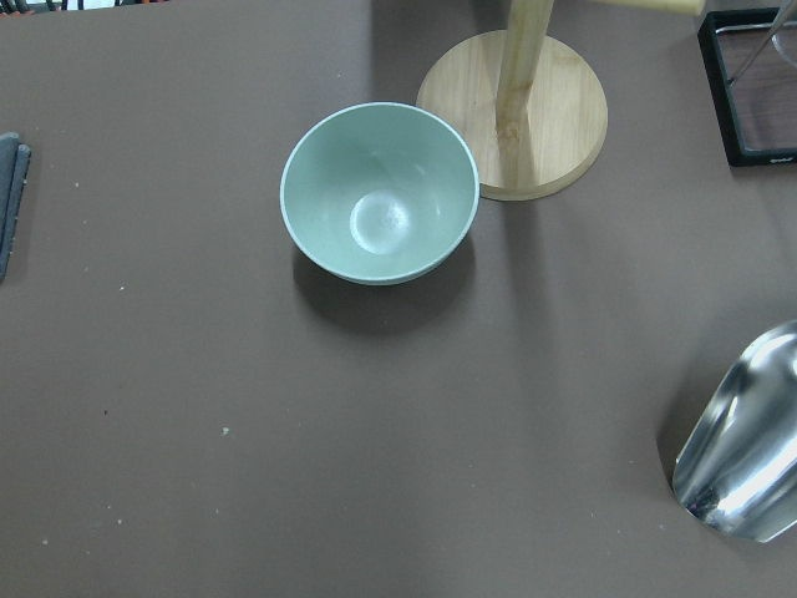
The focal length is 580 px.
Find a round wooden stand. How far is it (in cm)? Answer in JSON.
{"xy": [554, 105], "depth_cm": 44.9}
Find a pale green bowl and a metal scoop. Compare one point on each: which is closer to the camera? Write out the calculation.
Pale green bowl: pixel (321, 162), depth ≈ 41.3 cm
Metal scoop: pixel (741, 455), depth ≈ 35.6 cm
Depths: 35.6 < 41.3
Closer to the camera: metal scoop
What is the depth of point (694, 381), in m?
0.392
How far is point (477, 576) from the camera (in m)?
0.365
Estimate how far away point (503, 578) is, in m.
0.364
